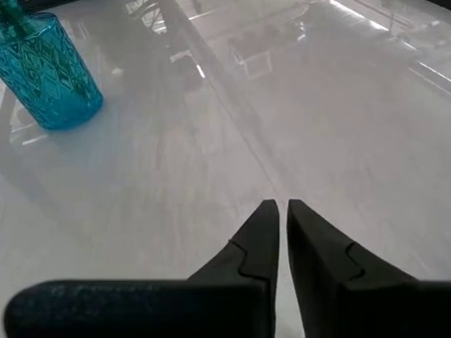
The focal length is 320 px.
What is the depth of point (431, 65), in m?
0.279
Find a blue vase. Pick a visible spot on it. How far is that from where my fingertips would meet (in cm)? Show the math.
Where the fingertips would meet: pixel (284, 215), depth ≈ 10.9 cm
Blue vase: pixel (25, 47), depth ≈ 25.0 cm
Ahead = object depth − fingertip depth = 25.0 − 10.9 = 14.1 cm
Right of the fingertips ≈ -18.8 cm
Down from the fingertips ≈ -10.7 cm
Total distance = √(ahead² + right² + down²) = √(14.1² + (-18.8)² + (-10.7)²) = 25.8 cm
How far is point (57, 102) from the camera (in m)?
0.282
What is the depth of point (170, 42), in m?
0.393
